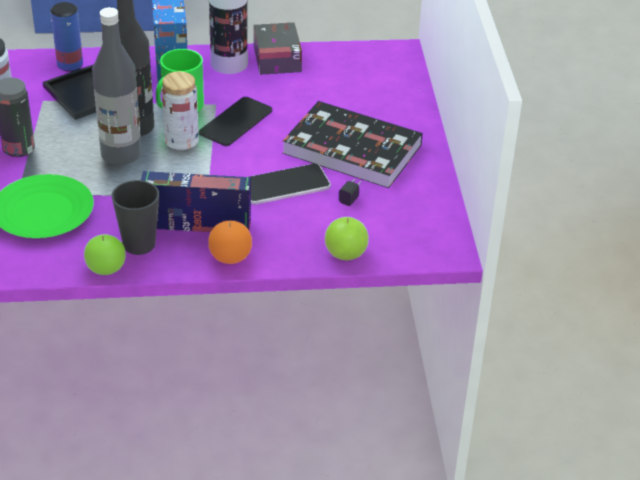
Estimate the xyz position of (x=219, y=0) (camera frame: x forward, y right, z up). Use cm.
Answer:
(259.3, -19.6, 46.6)

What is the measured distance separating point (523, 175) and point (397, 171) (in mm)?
1080

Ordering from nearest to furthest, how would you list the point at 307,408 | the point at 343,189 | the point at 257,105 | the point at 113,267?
the point at 113,267 < the point at 343,189 < the point at 257,105 < the point at 307,408

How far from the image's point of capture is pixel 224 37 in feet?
8.677

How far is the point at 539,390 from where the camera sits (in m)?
2.885

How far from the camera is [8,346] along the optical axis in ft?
9.649

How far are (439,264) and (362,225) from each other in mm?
149

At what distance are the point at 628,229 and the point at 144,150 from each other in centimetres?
136.9

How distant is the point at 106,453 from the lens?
271.8cm

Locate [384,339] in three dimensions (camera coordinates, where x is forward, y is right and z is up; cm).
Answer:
(299.0, 14.5, -22.3)

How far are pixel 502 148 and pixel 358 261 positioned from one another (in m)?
0.342

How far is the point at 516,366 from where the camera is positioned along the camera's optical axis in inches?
115.66

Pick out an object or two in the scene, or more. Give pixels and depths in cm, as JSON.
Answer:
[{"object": "book", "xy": [352, 143], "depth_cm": 248.4}, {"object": "can", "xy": [67, 36], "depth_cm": 263.3}]

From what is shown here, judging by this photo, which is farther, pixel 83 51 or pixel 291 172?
pixel 83 51

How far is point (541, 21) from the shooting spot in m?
4.044

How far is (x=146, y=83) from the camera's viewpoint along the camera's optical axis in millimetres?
2467

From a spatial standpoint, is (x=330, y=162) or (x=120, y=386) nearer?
(x=330, y=162)

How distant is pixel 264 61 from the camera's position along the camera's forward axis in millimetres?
2681
